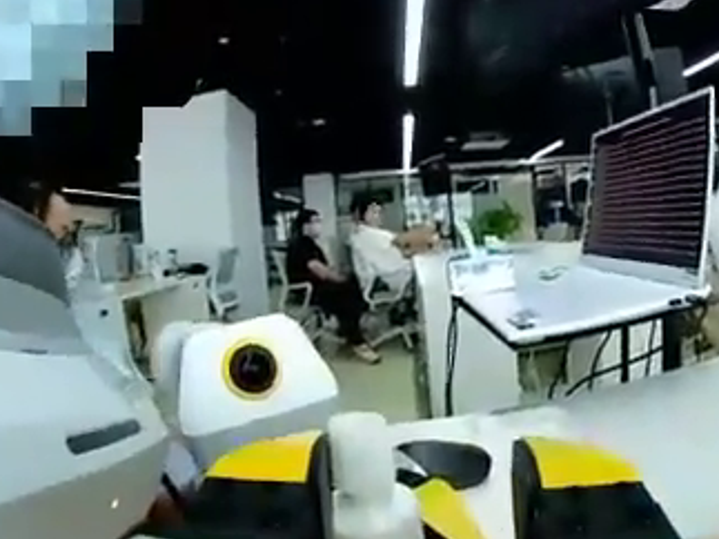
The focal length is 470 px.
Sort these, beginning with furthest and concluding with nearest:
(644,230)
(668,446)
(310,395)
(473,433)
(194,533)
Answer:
(644,230) → (473,433) → (668,446) → (310,395) → (194,533)

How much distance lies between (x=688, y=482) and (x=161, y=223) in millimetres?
4430

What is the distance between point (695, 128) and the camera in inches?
18.37

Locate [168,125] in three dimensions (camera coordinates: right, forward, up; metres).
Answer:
(-1.902, 4.187, 1.366)

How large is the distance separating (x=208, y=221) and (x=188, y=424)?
4.158 metres

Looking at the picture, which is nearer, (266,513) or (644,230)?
(266,513)

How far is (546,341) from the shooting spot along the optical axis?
1.521ft

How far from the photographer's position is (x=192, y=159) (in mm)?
4153

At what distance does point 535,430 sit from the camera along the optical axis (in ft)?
1.528

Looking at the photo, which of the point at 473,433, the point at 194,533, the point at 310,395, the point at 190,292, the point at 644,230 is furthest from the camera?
the point at 190,292

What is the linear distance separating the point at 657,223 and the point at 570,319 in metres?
0.225

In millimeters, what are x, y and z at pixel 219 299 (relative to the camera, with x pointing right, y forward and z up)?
(-1232, 3997, -269)

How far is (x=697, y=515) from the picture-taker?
0.244 meters

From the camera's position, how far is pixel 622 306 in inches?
19.05

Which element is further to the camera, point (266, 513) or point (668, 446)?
point (668, 446)

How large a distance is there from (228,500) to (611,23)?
736mm

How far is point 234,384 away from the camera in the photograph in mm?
205

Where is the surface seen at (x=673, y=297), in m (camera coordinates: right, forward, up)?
(0.363, 0.459, -0.037)

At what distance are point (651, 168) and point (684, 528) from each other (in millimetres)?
517

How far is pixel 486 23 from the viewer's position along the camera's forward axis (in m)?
0.800

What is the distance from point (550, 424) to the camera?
0.476m

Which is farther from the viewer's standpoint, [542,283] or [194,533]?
[542,283]

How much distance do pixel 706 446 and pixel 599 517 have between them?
0.401m
